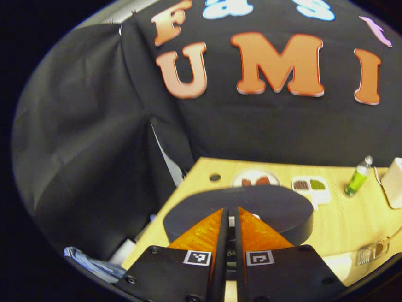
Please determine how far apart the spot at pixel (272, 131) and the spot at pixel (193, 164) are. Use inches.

29.1

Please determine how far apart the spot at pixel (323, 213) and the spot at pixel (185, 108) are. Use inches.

34.5

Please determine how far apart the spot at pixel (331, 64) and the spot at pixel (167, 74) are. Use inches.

31.4

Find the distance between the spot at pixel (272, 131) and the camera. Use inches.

23.9

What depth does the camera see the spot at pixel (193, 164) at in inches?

47.0

